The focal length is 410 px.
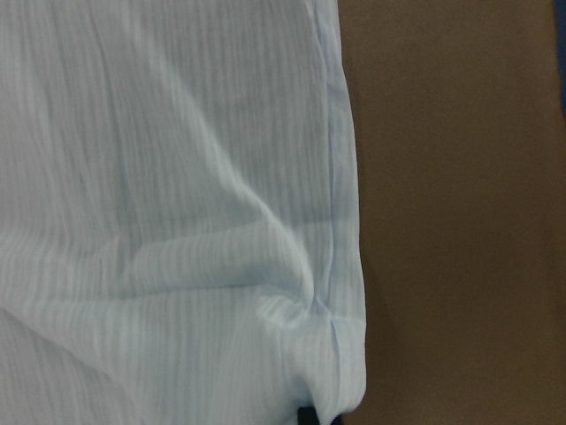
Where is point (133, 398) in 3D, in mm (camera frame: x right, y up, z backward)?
(-73, -92, -200)

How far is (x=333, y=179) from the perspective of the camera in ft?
0.65

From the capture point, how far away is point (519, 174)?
0.630 ft

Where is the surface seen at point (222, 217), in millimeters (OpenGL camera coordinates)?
(-30, -3, -202)

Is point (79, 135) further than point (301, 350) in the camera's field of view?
Yes

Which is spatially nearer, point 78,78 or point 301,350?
point 301,350

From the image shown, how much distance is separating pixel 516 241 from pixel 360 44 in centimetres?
11.9

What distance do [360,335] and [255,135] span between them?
0.11m

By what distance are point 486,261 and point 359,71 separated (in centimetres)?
10.9

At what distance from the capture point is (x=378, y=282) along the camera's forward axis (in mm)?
197

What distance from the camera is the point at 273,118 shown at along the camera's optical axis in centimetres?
20.1

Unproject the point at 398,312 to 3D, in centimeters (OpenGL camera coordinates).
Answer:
(5.5, -4.9, -19.6)

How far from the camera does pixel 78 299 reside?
203mm

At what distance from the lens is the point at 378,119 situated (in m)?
0.20

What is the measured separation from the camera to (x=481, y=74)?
0.636 ft

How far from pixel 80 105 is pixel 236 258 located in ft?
0.37

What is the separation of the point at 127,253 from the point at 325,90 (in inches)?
4.99

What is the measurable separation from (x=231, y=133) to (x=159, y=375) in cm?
12.4

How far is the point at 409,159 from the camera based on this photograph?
196 mm

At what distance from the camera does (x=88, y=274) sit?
0.20 metres

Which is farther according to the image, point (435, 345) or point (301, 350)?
point (435, 345)
